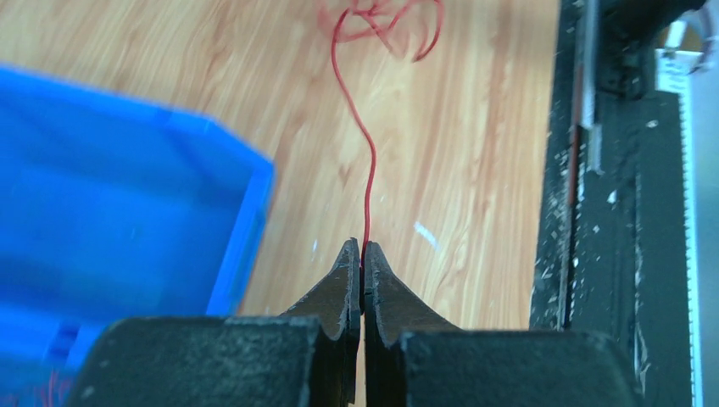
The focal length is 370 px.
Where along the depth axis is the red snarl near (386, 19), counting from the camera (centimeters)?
That's 41.8 cm.

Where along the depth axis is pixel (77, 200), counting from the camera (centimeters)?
That's 32.5 cm.

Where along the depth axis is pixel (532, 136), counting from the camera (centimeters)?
That's 39.6 cm.

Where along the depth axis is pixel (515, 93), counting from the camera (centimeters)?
That's 41.0 cm.

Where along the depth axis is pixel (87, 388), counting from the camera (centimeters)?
That's 3.0 cm.

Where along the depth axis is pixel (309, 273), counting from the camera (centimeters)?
That's 33.1 cm.

